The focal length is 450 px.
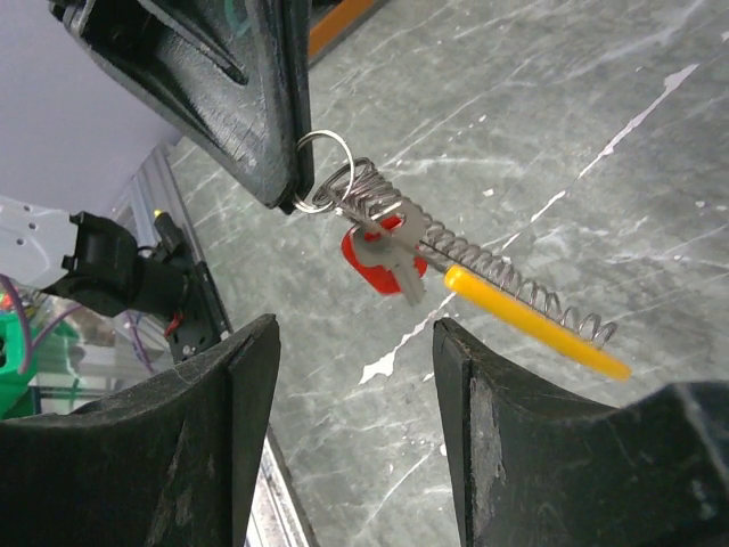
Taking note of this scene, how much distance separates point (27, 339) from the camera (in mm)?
462

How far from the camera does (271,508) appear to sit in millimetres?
383

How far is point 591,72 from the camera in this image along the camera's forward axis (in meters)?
0.329

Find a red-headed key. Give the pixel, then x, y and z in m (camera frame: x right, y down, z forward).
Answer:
[382,260], at (0.003, -0.003, 0.140)

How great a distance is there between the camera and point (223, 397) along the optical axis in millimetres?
94

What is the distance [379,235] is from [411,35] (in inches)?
15.31

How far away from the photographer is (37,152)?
63.4 centimetres

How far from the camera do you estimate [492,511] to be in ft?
0.259

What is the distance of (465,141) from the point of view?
37.7 cm

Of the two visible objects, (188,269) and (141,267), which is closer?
(141,267)

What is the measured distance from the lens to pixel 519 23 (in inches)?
14.90

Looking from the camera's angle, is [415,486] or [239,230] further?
[239,230]

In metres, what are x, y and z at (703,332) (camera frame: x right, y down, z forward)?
(0.185, 0.035, 0.248)

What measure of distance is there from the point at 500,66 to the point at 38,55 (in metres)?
0.570

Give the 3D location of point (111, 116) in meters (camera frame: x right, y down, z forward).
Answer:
(-0.383, -0.224, 0.648)

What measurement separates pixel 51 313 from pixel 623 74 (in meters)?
0.898

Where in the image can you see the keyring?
[351, 169]

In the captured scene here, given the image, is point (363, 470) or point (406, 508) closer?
point (406, 508)

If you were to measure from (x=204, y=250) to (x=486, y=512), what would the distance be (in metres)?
0.530
